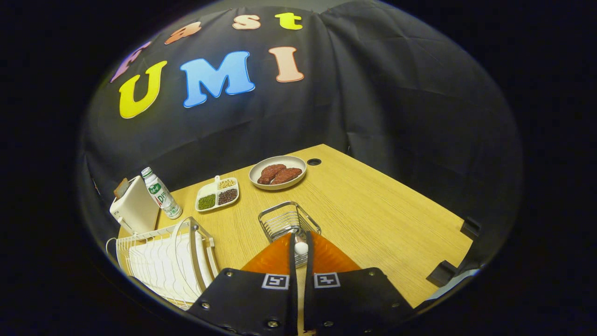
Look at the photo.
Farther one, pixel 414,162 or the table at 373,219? Pixel 414,162
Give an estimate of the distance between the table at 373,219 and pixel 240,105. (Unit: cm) ~75.3 cm
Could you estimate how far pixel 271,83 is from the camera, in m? ~0.664 m
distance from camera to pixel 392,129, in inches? ~27.2 in
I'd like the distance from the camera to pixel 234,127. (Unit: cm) ~65.7 cm
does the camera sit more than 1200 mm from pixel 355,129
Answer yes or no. No
